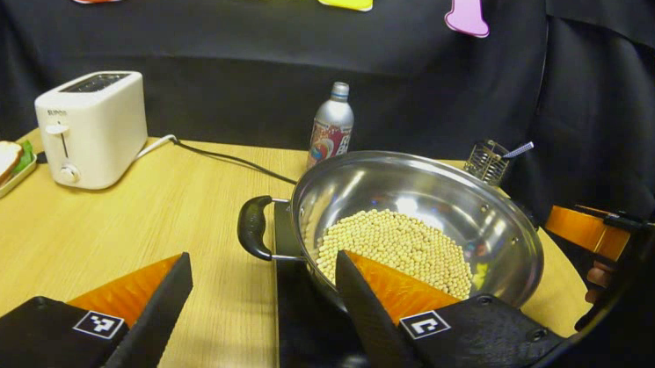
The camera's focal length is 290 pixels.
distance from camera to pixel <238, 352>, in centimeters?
19.5
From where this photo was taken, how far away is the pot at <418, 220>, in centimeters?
34.3
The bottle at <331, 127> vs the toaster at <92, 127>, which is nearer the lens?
toaster
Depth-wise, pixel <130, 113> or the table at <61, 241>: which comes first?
table at <61, 241>
